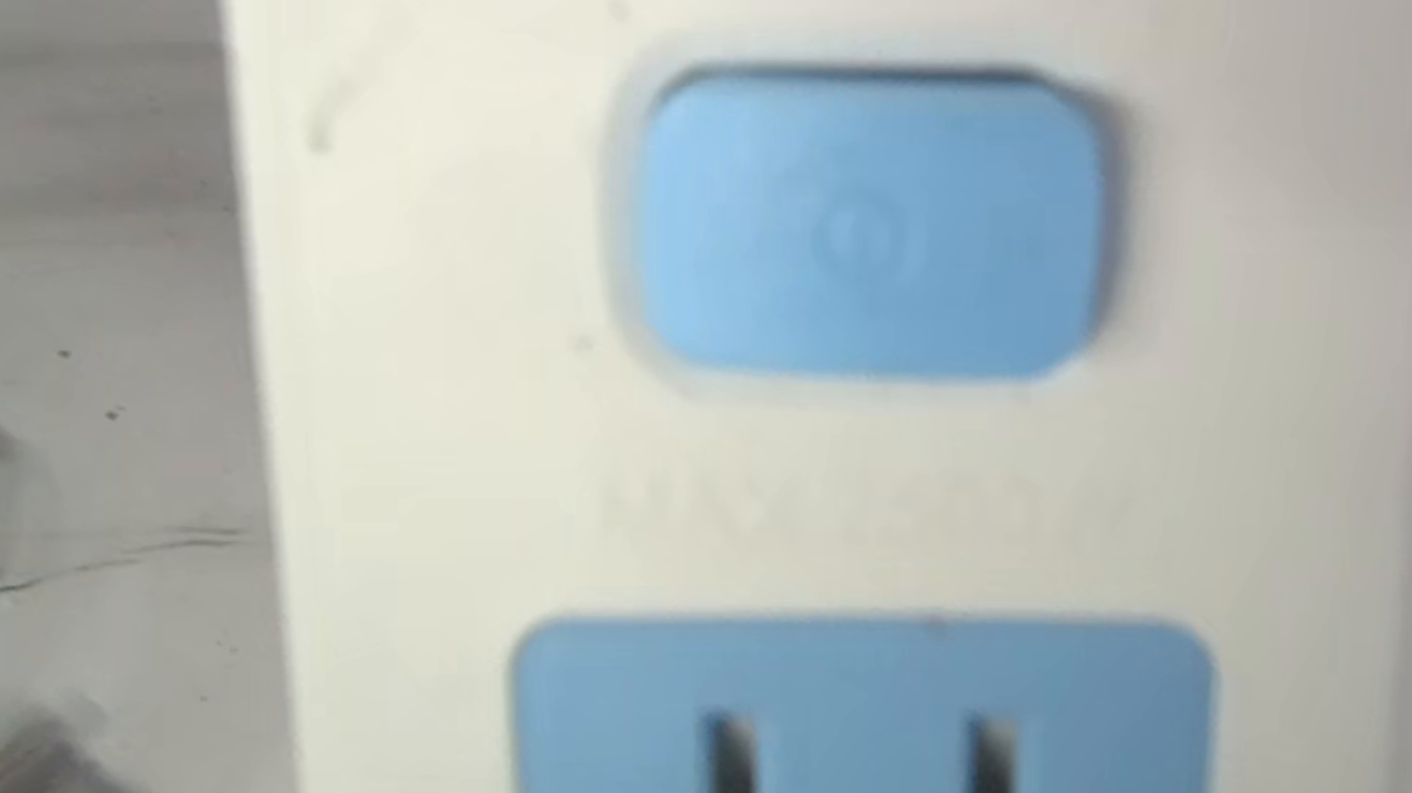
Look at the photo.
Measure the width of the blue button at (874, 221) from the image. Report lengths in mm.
13 mm
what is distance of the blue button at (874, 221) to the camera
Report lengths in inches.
2.2 in
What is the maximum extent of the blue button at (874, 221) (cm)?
2.1 cm
